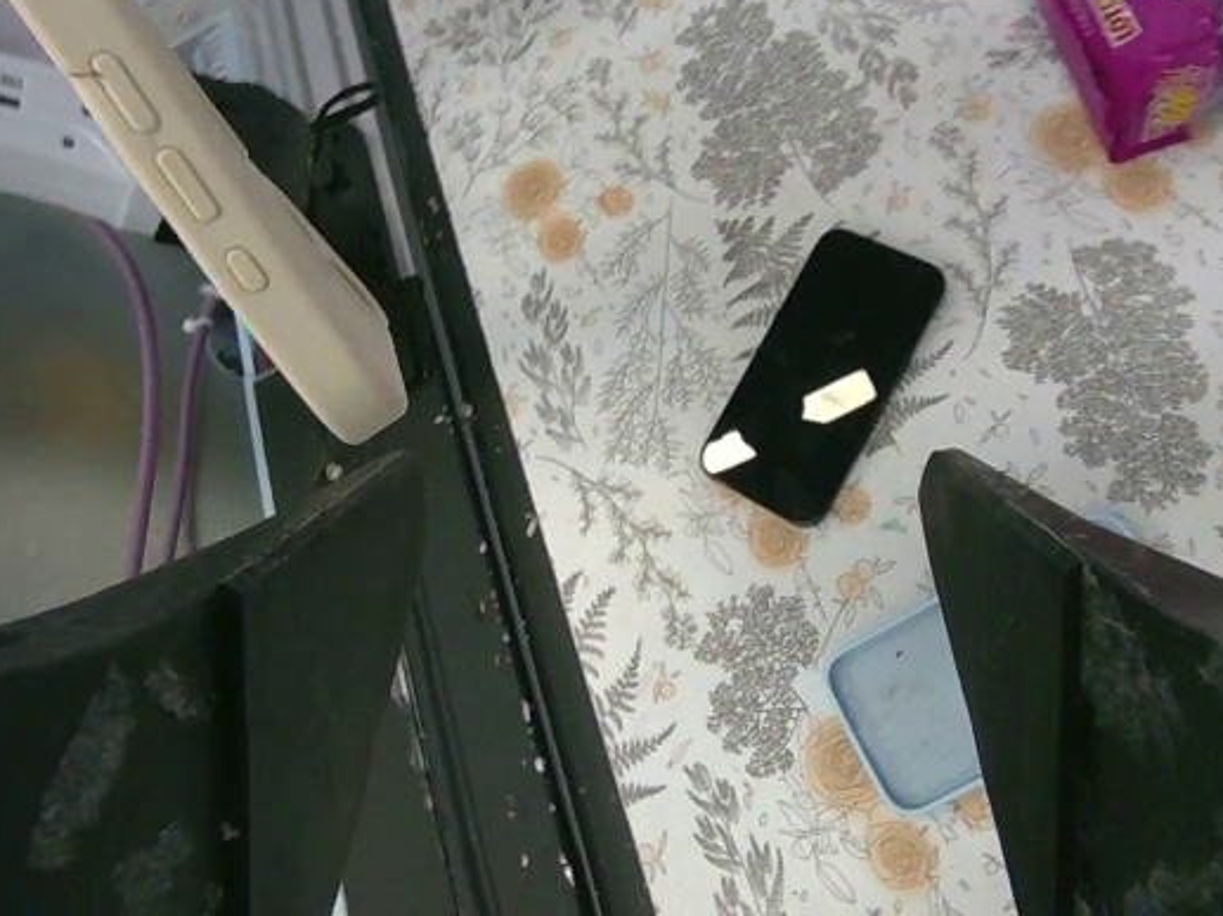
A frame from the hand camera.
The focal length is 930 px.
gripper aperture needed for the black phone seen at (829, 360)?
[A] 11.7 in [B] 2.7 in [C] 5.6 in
B
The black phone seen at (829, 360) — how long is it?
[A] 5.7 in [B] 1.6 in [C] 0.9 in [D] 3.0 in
A
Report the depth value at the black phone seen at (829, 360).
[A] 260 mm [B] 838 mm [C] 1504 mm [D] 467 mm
D
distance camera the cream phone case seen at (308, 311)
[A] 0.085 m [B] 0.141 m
B
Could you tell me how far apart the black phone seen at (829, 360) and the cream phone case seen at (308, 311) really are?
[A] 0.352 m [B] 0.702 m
A
